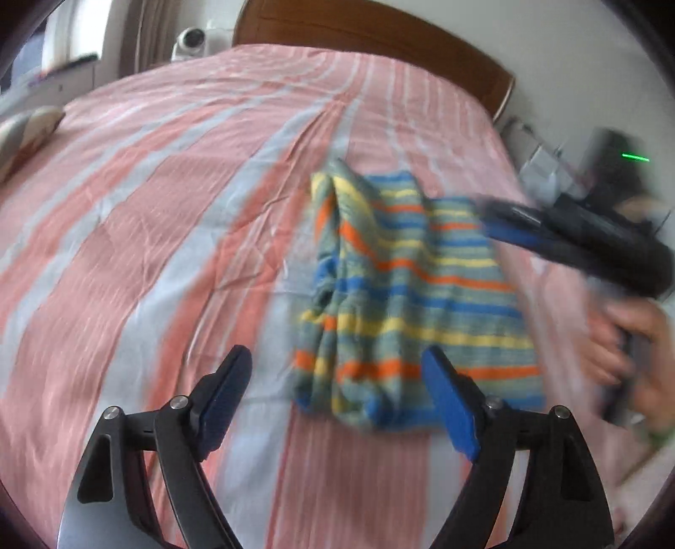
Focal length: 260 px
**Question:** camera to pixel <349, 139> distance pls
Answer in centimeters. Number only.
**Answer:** 41.1

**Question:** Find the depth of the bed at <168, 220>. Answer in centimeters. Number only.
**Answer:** 18.0

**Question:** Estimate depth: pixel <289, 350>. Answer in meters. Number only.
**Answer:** 0.153

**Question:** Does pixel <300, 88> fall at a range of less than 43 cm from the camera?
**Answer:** no

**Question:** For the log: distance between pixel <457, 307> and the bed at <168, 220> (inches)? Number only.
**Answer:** 10.0

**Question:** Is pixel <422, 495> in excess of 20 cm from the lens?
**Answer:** no

